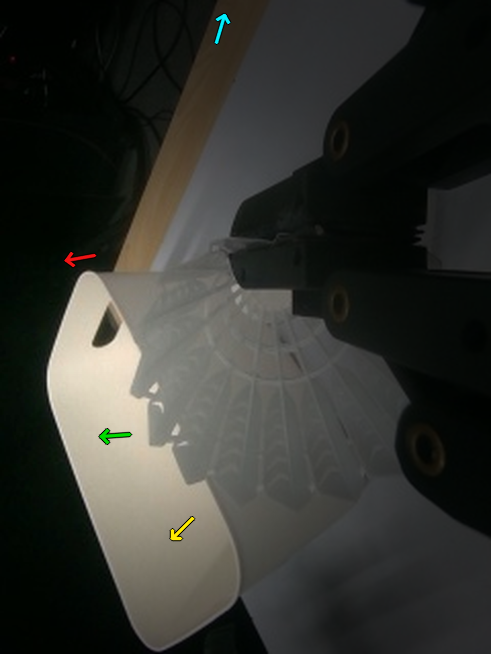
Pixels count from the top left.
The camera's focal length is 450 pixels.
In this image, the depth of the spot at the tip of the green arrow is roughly 0.4 m.
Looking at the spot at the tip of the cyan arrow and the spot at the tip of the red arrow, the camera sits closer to the spot at the tip of the cyan arrow.
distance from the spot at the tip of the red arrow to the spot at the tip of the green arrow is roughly 1.3 m
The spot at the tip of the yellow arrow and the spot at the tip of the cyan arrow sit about 0.5 m from each other.
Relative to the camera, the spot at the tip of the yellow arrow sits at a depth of 0.4 m.
